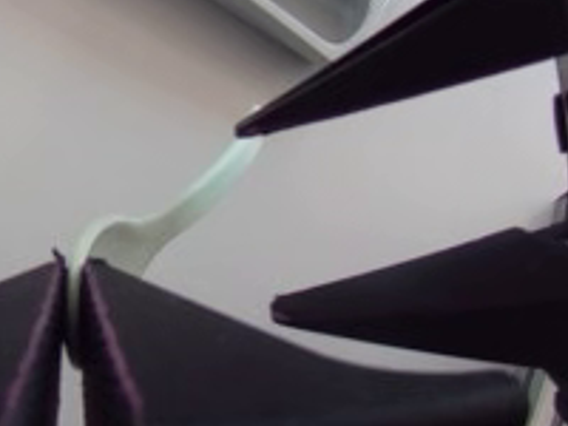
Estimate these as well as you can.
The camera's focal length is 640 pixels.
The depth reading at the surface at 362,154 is 42.0 centimeters.
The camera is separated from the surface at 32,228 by 33.4 centimeters.
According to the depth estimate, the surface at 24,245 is 32.9 centimeters from the camera.
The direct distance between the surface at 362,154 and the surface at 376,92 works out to 29.2 centimeters.
